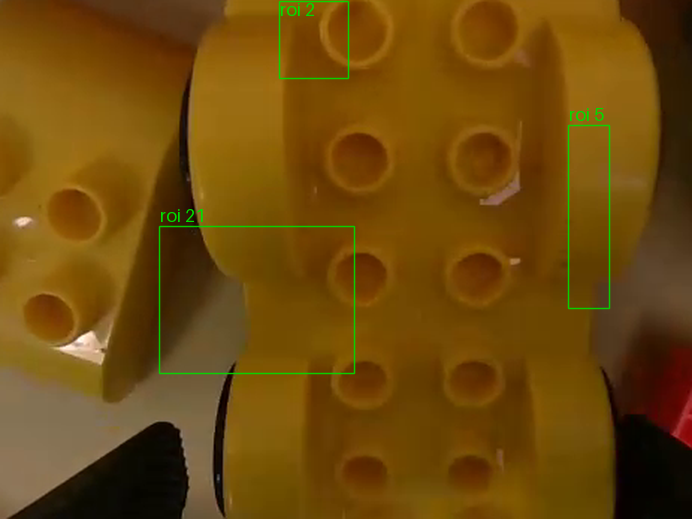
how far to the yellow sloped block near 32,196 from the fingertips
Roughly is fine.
7 cm
